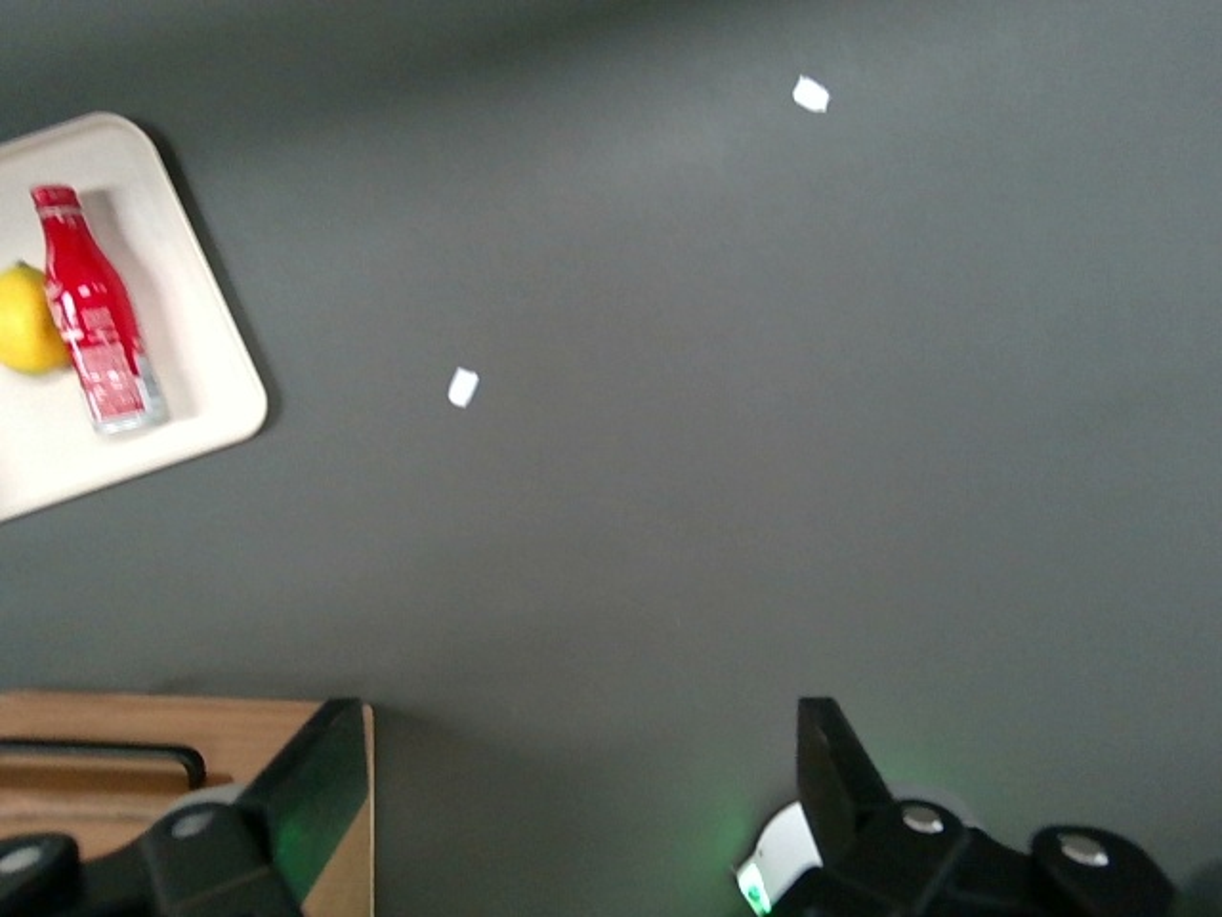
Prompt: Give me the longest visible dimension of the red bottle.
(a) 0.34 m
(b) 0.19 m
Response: b

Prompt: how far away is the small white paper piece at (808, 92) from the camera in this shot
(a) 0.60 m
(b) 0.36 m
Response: a

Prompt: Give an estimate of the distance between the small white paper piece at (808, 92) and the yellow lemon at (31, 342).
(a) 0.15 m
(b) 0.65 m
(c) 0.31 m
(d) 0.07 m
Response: b

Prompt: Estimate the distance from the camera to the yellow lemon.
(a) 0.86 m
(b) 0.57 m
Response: b

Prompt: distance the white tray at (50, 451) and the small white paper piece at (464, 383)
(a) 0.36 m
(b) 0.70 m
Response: a

